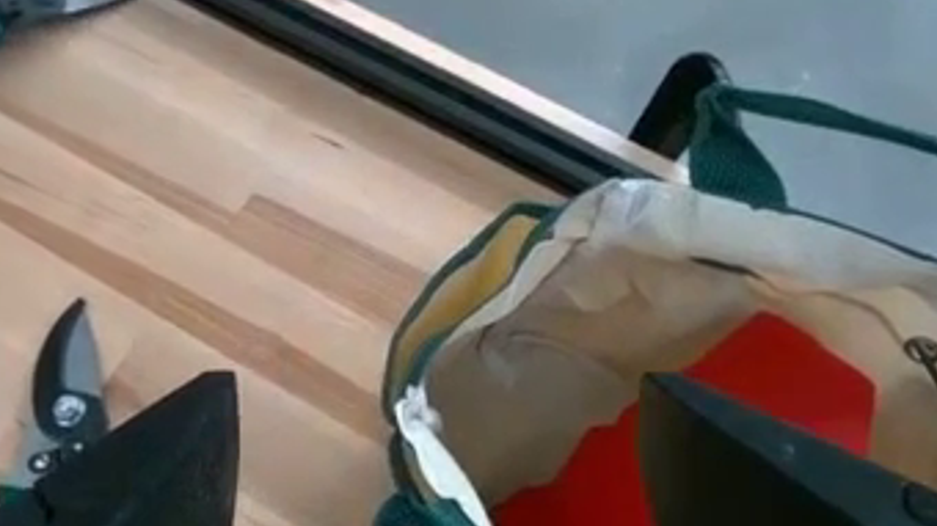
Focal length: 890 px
How far is the gardening bag located at (607, 282) from me, looking through this camera in inches?
=> 11.9 inches.
if the hand moves 10 inches straight ahead, does it still fall short of the green-handled pruner located at (1, 1)
=> yep
Gripper-to-green-handled pruner located at (1, 1) alignment offset, please. In inches, please.
=> Move 7.4 inches to the left and 0.7 inches up to align with the green-handled pruner located at (1, 1).
am i left of the gardening bag located at (607, 282)
=> yep
